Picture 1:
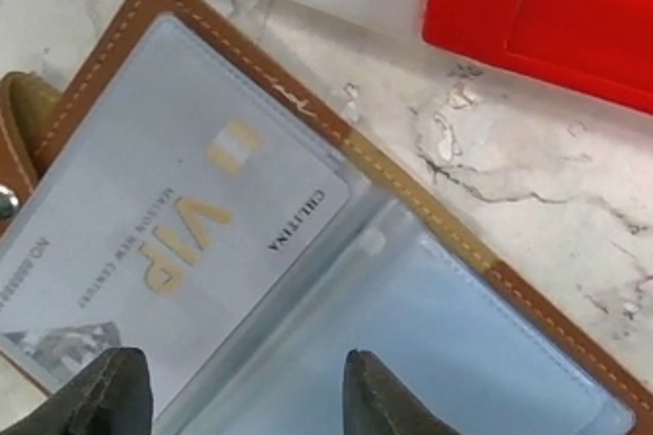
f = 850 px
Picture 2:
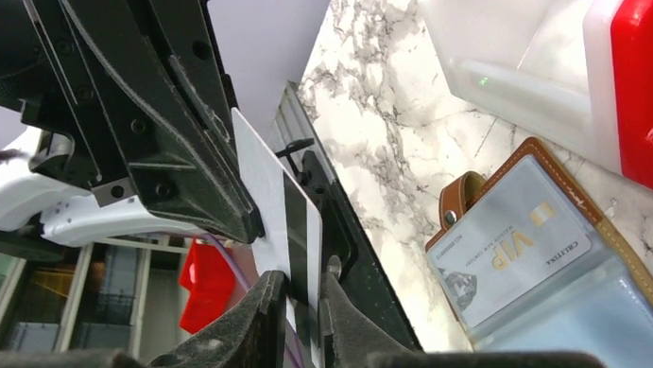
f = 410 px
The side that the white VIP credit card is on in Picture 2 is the right.
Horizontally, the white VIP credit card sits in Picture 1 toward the left.
